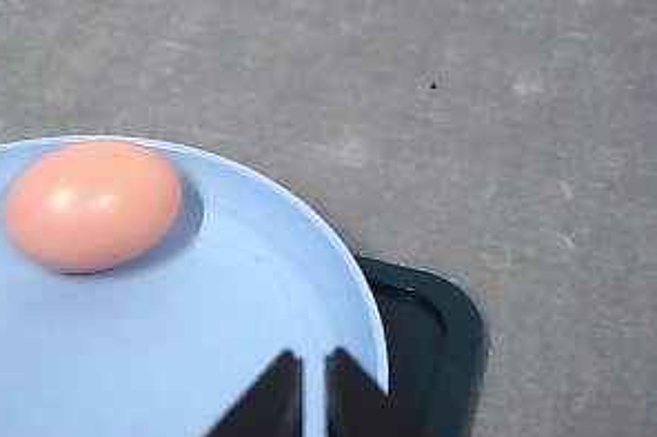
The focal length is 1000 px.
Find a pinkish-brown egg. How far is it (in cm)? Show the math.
Position in the image: (92, 207)
Opposite edges: (3, 206), (180, 206)
Apparent size = 180 - 3 = 177 px
Real size: about 5.7 cm
Distance from the camera = focal length * real size / apparent size = 1000 * 5.7 / 177 = 32.2 cm
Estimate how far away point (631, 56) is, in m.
0.457
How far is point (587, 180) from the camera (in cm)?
39.6
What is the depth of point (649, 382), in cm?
32.6
